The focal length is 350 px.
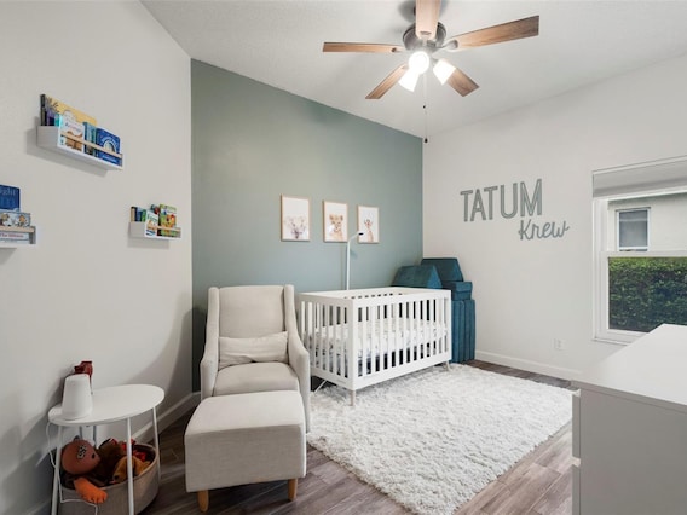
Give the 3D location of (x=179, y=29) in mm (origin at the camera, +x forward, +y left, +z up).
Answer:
(2318, 1096, 1523)

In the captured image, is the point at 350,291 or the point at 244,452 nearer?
the point at 244,452

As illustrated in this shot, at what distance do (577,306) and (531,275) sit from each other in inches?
19.2

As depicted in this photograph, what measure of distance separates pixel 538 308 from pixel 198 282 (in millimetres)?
3171

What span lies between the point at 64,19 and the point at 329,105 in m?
2.27

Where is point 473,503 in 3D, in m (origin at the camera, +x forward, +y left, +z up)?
(1.59, -0.60, -1.13)

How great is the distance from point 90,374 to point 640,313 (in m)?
3.93

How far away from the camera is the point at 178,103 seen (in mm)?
2522

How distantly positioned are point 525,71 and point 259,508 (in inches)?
137

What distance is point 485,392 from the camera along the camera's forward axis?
2.87 meters

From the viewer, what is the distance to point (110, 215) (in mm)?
1871

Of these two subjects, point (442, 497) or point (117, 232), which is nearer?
point (442, 497)

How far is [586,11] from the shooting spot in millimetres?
2092

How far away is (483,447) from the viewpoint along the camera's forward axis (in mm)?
2022

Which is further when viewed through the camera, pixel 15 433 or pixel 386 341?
pixel 386 341

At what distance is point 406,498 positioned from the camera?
161cm

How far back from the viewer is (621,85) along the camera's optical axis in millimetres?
2879

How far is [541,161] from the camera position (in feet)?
11.1

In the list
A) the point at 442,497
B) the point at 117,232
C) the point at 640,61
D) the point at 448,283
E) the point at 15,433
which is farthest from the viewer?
the point at 448,283

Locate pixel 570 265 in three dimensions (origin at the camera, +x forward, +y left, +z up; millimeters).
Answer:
(3201, -2108, -73)

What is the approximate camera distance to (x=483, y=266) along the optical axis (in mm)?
3861

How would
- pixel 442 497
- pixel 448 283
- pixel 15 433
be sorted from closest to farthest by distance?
pixel 15 433
pixel 442 497
pixel 448 283

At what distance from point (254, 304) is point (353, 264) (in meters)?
1.41
